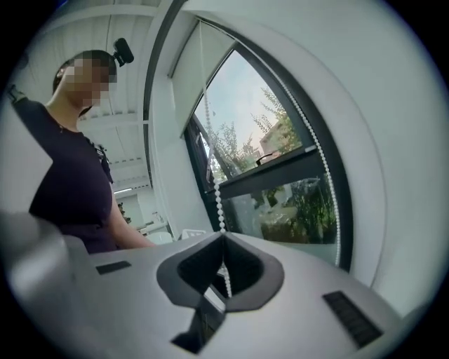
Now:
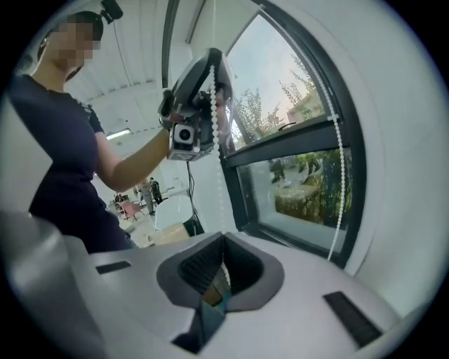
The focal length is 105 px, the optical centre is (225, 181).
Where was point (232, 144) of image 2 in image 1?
[212, 178]
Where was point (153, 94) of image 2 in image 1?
[134, 125]
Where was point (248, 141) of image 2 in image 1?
[226, 171]
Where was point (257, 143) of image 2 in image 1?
[238, 177]
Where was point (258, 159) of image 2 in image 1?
[242, 192]
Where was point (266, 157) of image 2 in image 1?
[247, 190]
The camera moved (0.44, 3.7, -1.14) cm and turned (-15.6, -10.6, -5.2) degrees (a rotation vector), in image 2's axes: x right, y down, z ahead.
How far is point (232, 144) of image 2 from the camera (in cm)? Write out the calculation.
Same point in image 1: (212, 178)
Lens distortion: small
With the camera's turn undone = (212, 178) rotated by (15.6, 10.6, 5.2) degrees = (233, 148)
Shift in y = 148 - 144 = 4 px, too small to triangulate
Depth by eye ~ 82.5 cm
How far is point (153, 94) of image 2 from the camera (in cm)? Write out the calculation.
Same point in image 1: (134, 125)
Lens distortion: too large to triangulate
Depth by eye ~ 147.7 cm
